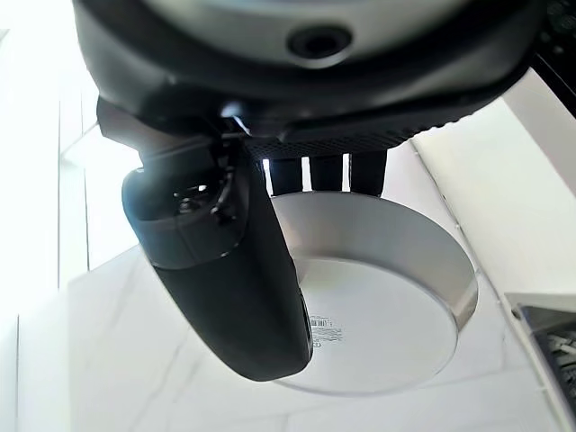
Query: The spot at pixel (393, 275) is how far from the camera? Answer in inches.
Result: 4.8 in
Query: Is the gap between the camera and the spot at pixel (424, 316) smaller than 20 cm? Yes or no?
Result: yes
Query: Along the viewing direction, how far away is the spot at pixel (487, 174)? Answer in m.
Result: 0.375 m
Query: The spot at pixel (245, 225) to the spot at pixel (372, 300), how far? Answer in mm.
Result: 95 mm
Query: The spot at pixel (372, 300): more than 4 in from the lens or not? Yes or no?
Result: yes
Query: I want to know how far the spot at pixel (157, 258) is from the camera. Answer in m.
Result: 0.060 m
